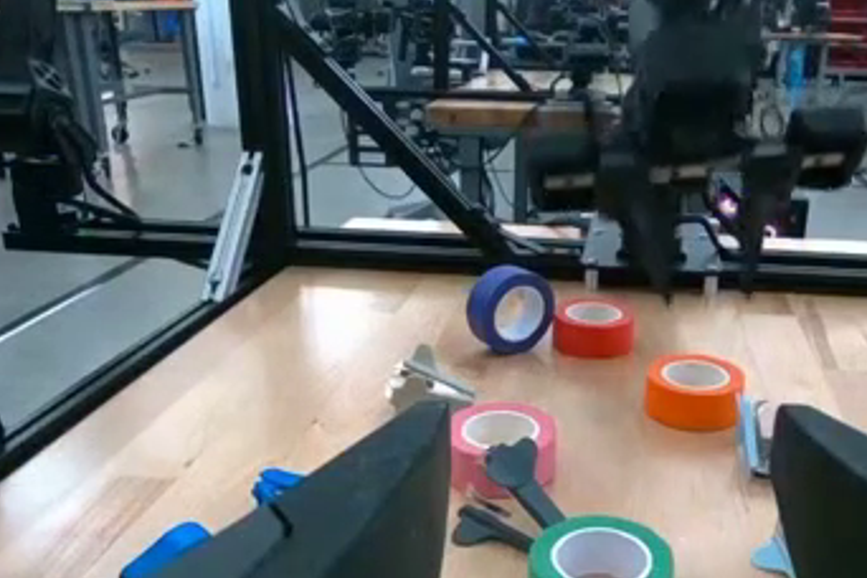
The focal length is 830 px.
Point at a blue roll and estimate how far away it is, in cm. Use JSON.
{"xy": [515, 338], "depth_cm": 59.6}
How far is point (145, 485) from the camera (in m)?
0.432
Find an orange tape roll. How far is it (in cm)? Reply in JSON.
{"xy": [695, 381], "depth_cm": 52.1}
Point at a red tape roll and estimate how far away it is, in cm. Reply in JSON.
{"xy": [594, 328], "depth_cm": 59.5}
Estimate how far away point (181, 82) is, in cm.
478.0
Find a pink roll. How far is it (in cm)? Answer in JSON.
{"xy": [493, 422], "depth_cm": 46.1}
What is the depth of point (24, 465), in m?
0.448
